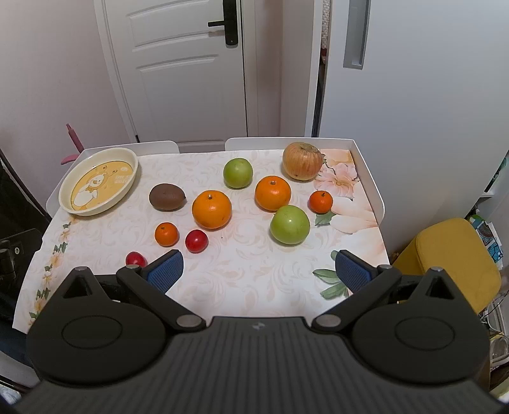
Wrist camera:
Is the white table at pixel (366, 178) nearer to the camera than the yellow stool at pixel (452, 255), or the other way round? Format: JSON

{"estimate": "white table"}

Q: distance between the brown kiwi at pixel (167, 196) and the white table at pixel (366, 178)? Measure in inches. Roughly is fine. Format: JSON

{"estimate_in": 14}

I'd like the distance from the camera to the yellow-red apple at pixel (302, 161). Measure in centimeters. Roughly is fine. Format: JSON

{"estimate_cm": 39}

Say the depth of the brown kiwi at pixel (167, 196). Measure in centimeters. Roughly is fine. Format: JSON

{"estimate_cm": 37}

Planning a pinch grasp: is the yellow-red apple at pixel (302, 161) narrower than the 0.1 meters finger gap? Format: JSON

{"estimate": true}

